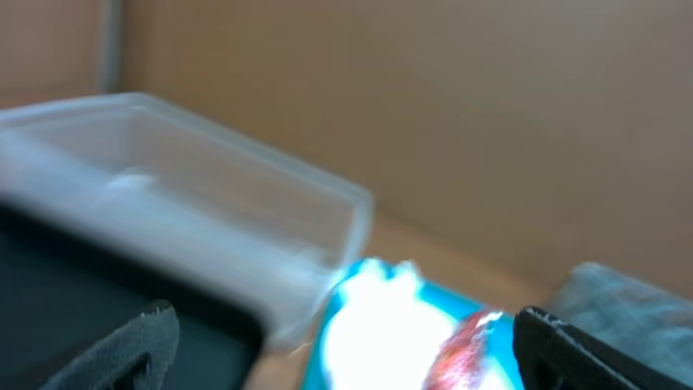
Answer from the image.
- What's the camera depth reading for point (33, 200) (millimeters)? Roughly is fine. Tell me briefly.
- Looking through the camera, point (33, 200) is about 284 mm away.
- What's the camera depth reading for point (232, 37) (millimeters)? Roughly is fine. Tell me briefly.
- Looking through the camera, point (232, 37) is about 590 mm away.
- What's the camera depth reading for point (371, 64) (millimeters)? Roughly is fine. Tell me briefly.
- Looking through the camera, point (371, 64) is about 555 mm away.
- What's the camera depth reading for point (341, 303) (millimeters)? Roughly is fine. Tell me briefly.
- Looking through the camera, point (341, 303) is about 362 mm away.
